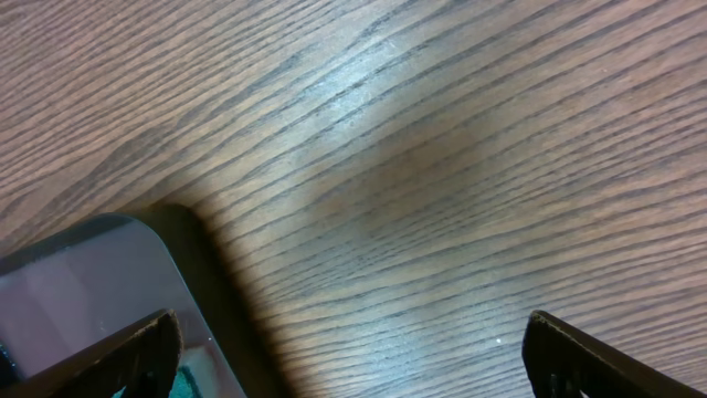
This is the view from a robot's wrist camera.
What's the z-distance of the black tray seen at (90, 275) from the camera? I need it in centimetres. 21.7 cm from the camera.
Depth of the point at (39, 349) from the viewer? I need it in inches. The camera is 9.3 in from the point at (39, 349).
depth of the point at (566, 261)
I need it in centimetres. 18.7 cm, roughly.
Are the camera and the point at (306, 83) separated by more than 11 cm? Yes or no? Yes.
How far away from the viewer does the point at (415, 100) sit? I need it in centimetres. I'd say 17.5 cm.
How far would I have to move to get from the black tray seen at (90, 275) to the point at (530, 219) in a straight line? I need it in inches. That's roughly 10.1 in.
